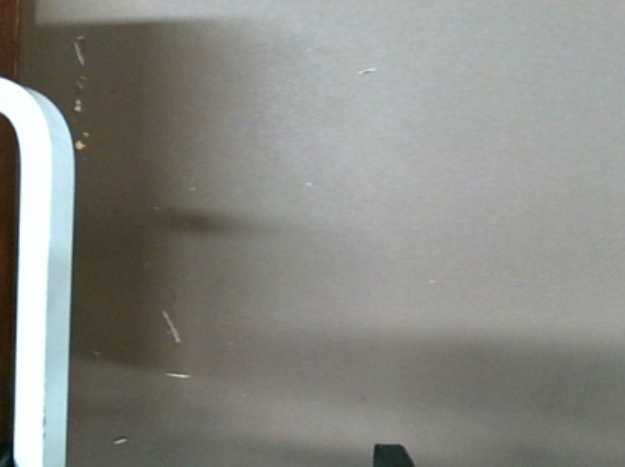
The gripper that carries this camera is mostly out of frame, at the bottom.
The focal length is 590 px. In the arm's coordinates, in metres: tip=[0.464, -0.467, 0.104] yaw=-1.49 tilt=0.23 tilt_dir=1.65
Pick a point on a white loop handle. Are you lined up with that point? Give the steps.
White loop handle: pixel (43, 319)
Where the gripper would land: (272, 348)
Error right in the picture ≈ -0.022 m
Error up in the picture ≈ 0.047 m
Picture right, in the arm's axes = (cos(yaw), sin(yaw)) = (cos(-1.49), sin(-1.49)) = (0.081, -0.997)
Picture up, in the arm's axes = (-sin(yaw), cos(yaw)) = (0.997, 0.081)
Move = error right × picture right + error up × picture up = -0.022 × (0.081, -0.997) + 0.047 × (0.997, 0.081) = (0.045, 0.026) m
Target = tip + move = (0.464, -0.467) + (0.045, 0.026) = (0.509, -0.441) m
Distance to move = √(0.045² + 0.026²) = 0.052 m
Lined up (within 0.02 m)? 0.052 ≥ 0.02, so no
